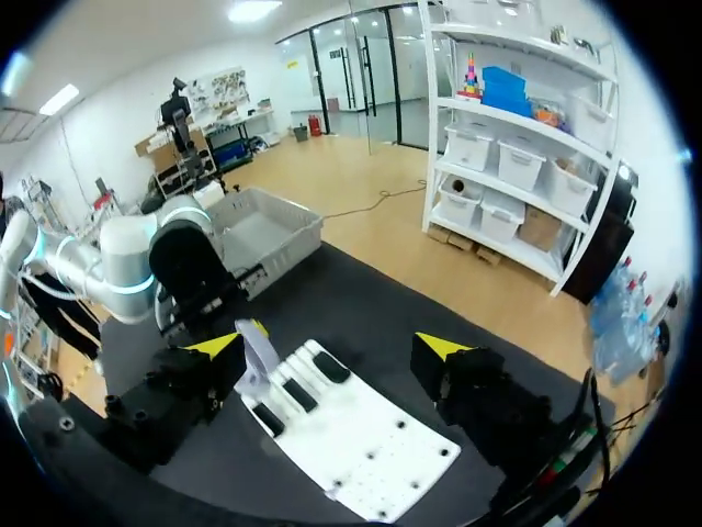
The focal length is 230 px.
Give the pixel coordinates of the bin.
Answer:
(263,226)

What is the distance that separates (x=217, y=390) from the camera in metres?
0.070

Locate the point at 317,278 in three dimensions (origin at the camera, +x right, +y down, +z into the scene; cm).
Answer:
(-3.9, 4.5, 46.8)

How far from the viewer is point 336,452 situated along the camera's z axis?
0.737 ft

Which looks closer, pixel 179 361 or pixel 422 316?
pixel 179 361

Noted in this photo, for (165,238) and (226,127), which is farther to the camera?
(226,127)

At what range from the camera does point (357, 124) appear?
3.522 meters

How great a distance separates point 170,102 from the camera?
1416 millimetres

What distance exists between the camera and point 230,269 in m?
0.522

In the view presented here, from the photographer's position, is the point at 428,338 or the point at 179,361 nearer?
the point at 179,361

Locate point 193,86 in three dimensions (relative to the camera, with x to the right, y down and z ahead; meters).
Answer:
(-2.286, -2.717, 2.415)

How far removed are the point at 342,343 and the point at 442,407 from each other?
306 mm

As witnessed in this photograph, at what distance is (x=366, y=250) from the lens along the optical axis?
1.610m

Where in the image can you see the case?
(260,354)

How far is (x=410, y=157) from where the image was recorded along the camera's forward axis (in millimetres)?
2766

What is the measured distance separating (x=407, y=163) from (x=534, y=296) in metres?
2.154

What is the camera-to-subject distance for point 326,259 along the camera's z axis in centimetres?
50.5

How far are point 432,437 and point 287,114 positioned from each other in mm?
5110

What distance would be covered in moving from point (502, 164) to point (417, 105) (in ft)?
7.985
